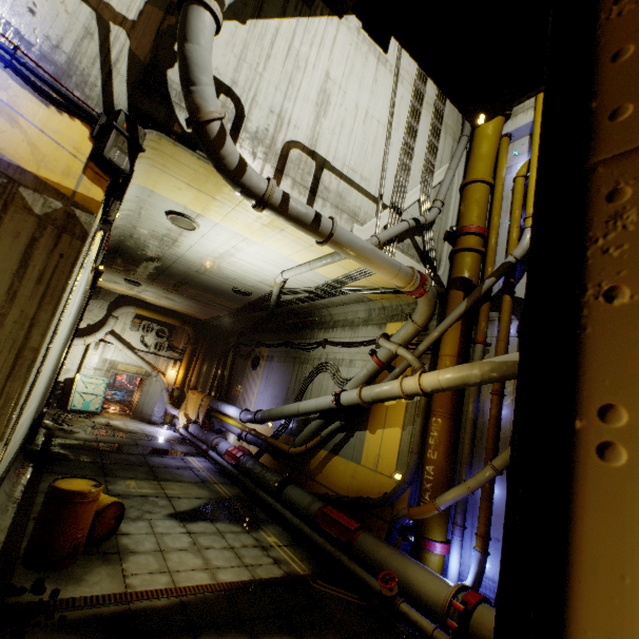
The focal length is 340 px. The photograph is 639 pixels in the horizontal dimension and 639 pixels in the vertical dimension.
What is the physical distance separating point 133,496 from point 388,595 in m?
6.78

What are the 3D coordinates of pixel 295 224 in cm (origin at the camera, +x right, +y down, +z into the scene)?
(-46, -183, 649)

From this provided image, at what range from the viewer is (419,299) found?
8791 millimetres

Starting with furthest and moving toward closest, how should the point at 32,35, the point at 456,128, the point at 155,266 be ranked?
the point at 155,266 > the point at 456,128 > the point at 32,35

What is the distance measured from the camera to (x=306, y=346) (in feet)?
48.0

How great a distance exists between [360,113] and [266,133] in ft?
9.51

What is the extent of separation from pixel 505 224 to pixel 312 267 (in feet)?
17.9

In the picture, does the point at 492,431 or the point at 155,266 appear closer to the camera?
the point at 492,431

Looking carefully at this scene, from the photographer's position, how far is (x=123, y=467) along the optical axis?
10975 millimetres

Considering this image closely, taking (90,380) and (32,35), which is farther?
(90,380)

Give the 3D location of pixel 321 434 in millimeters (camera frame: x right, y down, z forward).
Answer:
(46, 3708, 10800)

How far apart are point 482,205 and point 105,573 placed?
11.7 m

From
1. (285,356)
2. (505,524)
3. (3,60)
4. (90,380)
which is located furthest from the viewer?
(90,380)

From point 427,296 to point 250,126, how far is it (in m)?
5.54

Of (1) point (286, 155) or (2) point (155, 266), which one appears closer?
(1) point (286, 155)

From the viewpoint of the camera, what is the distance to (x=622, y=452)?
20.1 inches

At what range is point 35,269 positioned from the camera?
437cm

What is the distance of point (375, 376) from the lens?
1017 centimetres

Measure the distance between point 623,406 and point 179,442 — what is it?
19108 millimetres

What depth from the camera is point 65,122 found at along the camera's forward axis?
14.8ft

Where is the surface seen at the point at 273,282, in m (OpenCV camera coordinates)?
(-1.63, -1.33, 11.93)

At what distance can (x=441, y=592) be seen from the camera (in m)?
6.10

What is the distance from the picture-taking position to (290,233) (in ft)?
26.7
